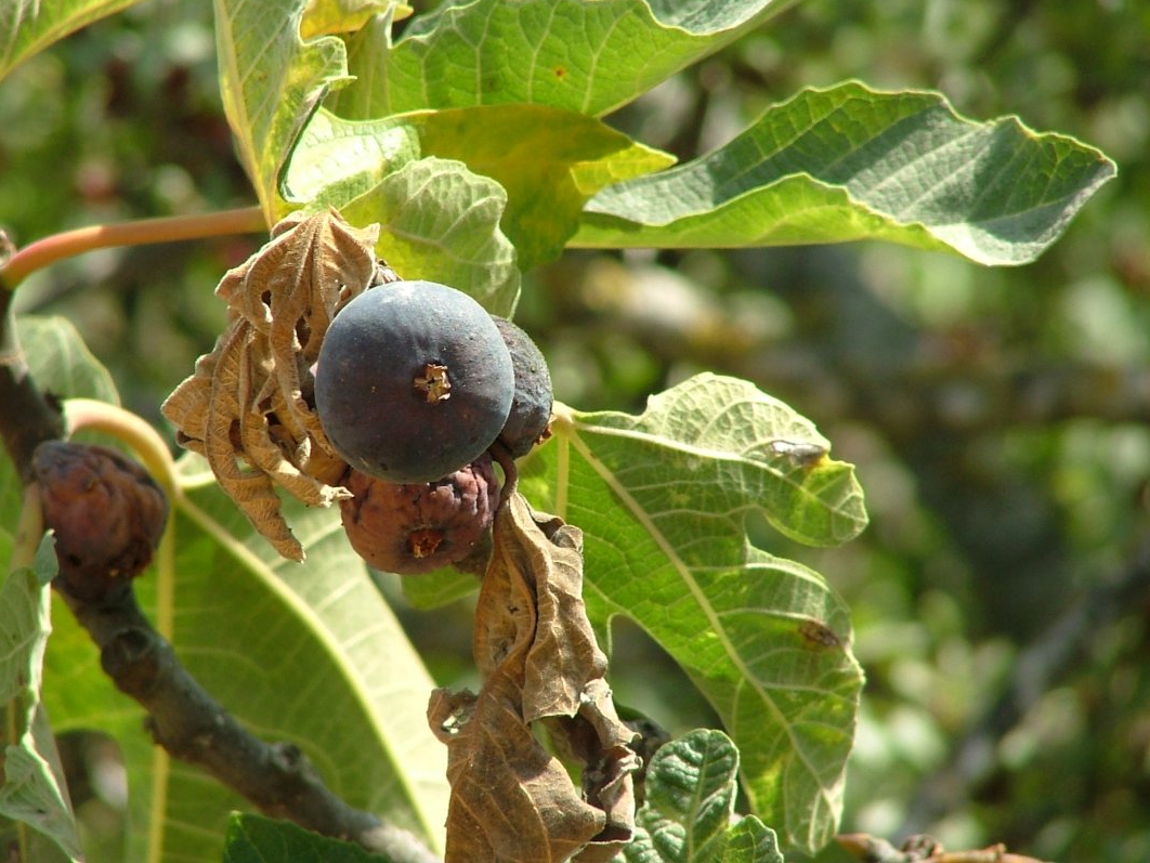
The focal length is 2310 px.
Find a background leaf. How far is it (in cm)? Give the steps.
Pixel: (862, 183)
Edges: (589, 203), (1111, 168)
Span in pixels = √((1111 − 589)² + (203 − 168)²) = 523 px
Real span ≈ 11.2 cm
Distance = focal length × real span / span in pixels = 2310 × 11.2 / 523 = 49.5 cm
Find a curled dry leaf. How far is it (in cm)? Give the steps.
Pixel: (533, 694)
Edges: (520, 497), (538, 861)
Span in pixels = √((538 − 520)² + (861 − 497)²) = 364 px
Real span ≈ 6.6 cm
Distance = focal length × real span / span in pixels = 2310 × 6.6 / 364 = 41.9 cm
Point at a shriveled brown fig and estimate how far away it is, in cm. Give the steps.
Pixel: (97, 517)
Edges: (74, 442), (119, 591)
Span in pixels = √((119 − 74)² + (591 − 442)²) = 156 px
Real span ≈ 3.3 cm
Distance = focal length × real span / span in pixels = 2310 × 3.3 / 156 = 48.9 cm
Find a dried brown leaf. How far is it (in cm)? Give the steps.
Pixel: (274, 371)
Edges: (243, 510), (311, 216)
Span in pixels = √((311 − 243)² + (510 − 216)²) = 302 px
Real span ≈ 5.3 cm
Distance = focal length × real span / span in pixels = 2310 × 5.3 / 302 = 40.5 cm
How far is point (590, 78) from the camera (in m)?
0.48
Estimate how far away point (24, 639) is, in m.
0.44
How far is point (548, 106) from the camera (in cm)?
48.6
